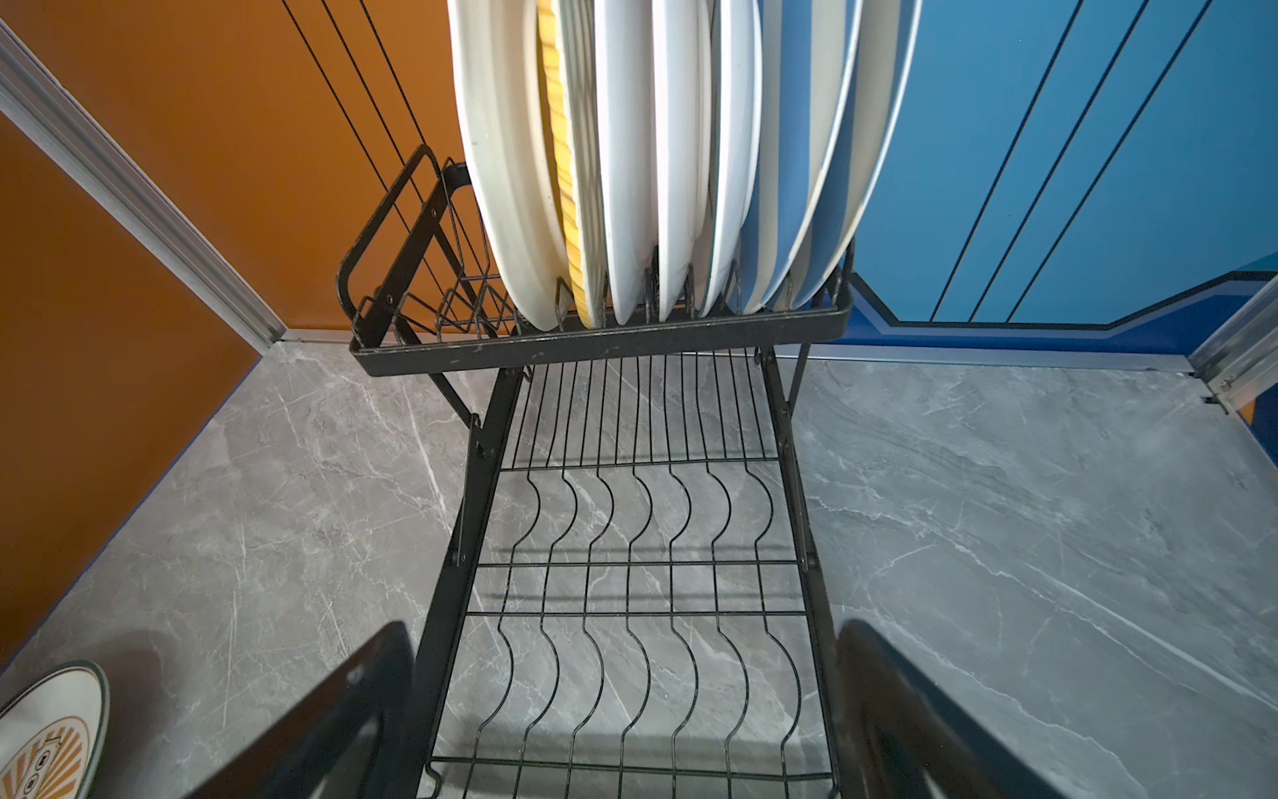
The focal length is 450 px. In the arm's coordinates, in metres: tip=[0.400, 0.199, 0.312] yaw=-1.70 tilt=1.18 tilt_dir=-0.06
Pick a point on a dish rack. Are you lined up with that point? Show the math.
Dish rack: at (628, 656)
Spot straight below the gripper: (694, 755)
Gap right in the picture ~ -0.048 m
Gap up in the picture ~ 0.059 m
Picture right, in the arm's axes = (cos(yaw), sin(yaw)) = (cos(-1.70), sin(-1.70)) = (-0.129, -0.992)
Picture up, in the arm's axes = (-sin(yaw), cos(yaw)) = (0.992, -0.129)
Move = gap right * picture right + gap up * picture up = -0.048 * (-0.129, -0.992) + 0.059 * (0.992, -0.129) = (0.065, 0.040) m
Target = tip + move = (0.400, 0.199) + (0.065, 0.040) = (0.465, 0.239) m
Length of the move = sqrt(0.065**2 + 0.040**2) = 0.076 m
Lined up (within 0.02 m)? 0.076 >= 0.02, so no
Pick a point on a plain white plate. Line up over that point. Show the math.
Plain white plate: at (632, 212)
Spot straight below the gripper: (694, 755)
Gap right in the picture ~ 0.002 m
Gap up in the picture ~ 0.156 m
Picture right, in the arm's axes = (cos(yaw), sin(yaw)) = (cos(-1.70), sin(-1.70)) = (-0.129, -0.992)
Picture up, in the arm's axes = (-sin(yaw), cos(yaw)) = (0.992, -0.129)
Move = gap right * picture right + gap up * picture up = 0.002 * (-0.129, -0.992) + 0.156 * (0.992, -0.129) = (0.154, -0.022) m
Target = tip + move = (0.400, 0.199) + (0.154, -0.022) = (0.554, 0.177) m
Length of the move = sqrt(0.154**2 + (-0.022)**2) = 0.156 m
Lined up before the move (within 0.02 m)? 0.156 >= 0.02, so no
